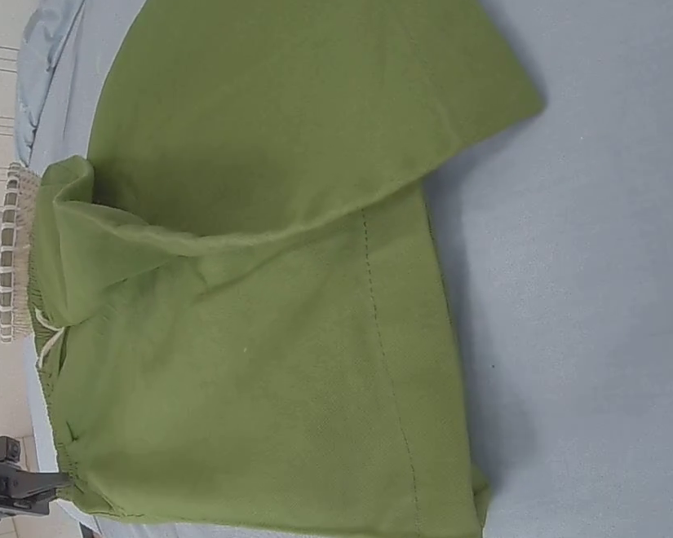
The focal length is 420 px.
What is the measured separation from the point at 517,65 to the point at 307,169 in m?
0.076

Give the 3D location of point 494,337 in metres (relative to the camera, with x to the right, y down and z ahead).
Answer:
(0.040, 0.016, 0.100)

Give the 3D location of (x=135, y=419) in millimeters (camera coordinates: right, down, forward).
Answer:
(-129, 89, 243)

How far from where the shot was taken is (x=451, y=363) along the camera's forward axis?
0.335 feet

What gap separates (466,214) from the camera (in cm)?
11.0

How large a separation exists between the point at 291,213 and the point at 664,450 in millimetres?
131

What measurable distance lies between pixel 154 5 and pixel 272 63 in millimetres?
132

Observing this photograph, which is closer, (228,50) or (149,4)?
(228,50)

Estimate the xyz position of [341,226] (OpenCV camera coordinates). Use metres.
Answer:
(0.001, -0.013, 0.135)

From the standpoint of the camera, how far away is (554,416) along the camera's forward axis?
8.7cm

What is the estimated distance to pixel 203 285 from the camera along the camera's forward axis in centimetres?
18.8

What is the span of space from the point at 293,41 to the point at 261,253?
0.272ft

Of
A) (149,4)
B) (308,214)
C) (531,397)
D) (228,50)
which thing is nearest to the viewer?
(531,397)

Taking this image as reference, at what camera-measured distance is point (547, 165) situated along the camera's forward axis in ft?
0.311

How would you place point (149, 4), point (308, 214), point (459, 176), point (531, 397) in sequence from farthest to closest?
point (149, 4), point (308, 214), point (459, 176), point (531, 397)

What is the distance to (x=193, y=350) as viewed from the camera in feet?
0.619

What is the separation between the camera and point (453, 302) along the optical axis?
110 mm

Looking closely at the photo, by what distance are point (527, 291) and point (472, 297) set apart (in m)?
0.015

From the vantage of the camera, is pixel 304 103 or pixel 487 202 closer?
pixel 487 202

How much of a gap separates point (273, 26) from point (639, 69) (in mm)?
138

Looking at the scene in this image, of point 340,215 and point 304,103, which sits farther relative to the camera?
point 304,103

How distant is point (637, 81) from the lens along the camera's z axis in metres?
0.080

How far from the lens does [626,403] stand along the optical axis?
7.5cm
